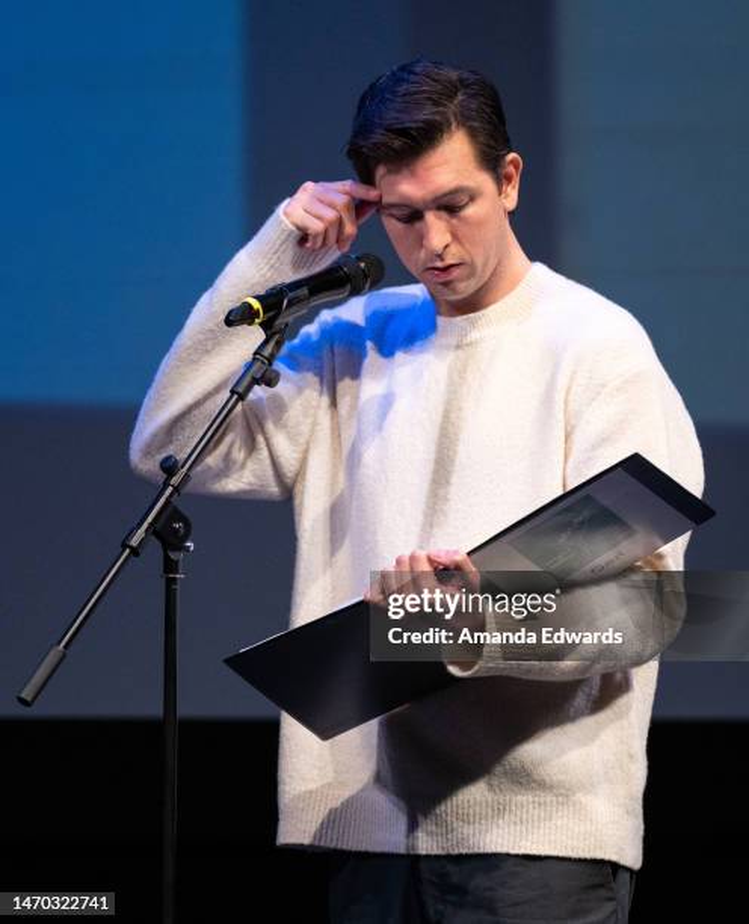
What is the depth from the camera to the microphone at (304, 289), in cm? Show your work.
Edges: (226, 326), (382, 261)
Physical span parallel to the image plane ~ 21.3 cm
Span in the image = sqrt((382 - 226)**2 + (326 - 261)**2) = 169 px
Focal length ~ 6060 px
Depth = focal length * physical span / span in the image = 6060 * 21.3 / 169 = 763.8 cm
